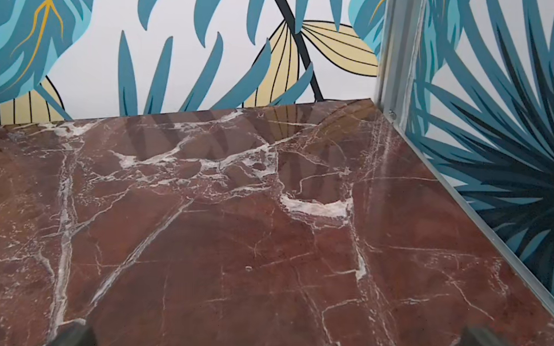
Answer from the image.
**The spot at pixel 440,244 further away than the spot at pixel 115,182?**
Nope.

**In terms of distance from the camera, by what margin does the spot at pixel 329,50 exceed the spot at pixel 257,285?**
0.218 metres.

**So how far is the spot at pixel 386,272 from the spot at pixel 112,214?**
0.233 metres.

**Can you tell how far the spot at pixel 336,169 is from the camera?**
0.398 metres.

